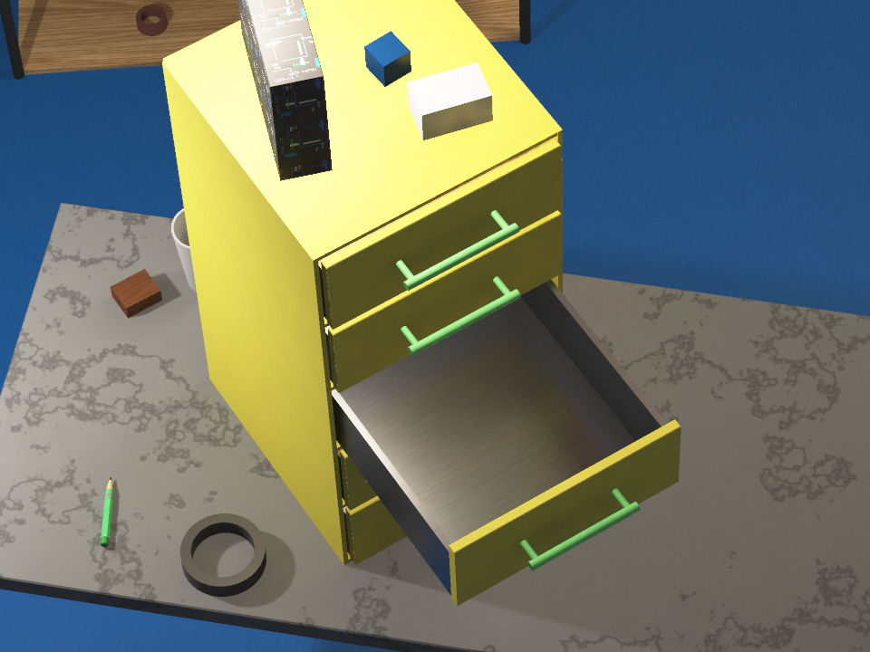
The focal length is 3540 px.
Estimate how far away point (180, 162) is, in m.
4.00
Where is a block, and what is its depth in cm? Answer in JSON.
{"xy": [449, 101], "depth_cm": 376.5}
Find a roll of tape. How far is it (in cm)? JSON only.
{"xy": [214, 528], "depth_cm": 423.9}
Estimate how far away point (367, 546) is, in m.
4.20
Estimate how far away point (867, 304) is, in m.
5.15
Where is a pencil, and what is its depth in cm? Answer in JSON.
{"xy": [107, 514], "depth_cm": 426.0}
